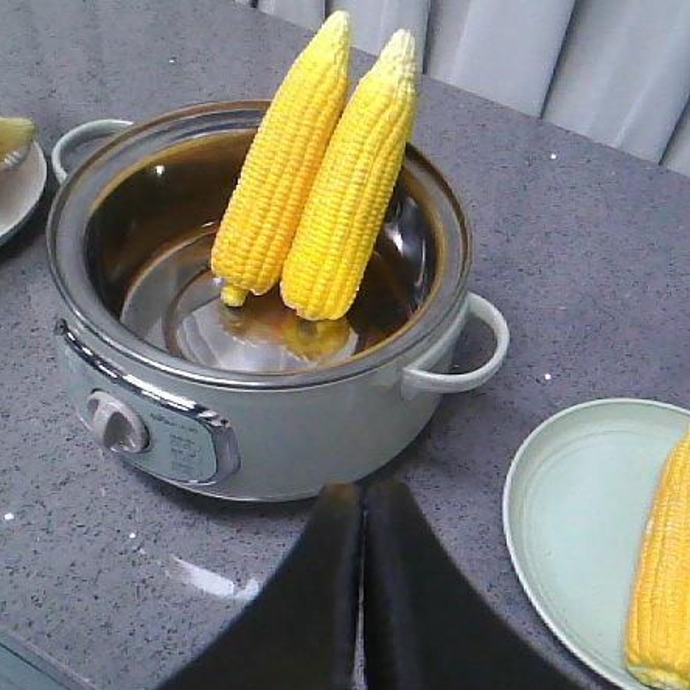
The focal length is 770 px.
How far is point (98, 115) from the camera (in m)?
0.702
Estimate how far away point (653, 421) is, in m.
0.518
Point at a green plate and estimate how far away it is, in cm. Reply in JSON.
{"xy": [583, 473], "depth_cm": 50.0}
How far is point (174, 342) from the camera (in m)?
0.488
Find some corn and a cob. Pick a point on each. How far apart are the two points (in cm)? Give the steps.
Corn: pixel (676, 648), depth ~ 39.3 cm
Cob: pixel (328, 257), depth ~ 46.3 cm
Offset in the image plane ~ 27.4 cm
Depth offset = 46.3 - 39.3 = 7.0 cm
Total distance = sqrt(offset in the image plane**2 + depth offset**2) = sqrt(27.4**2 + 7.0**2) = 28.3 cm
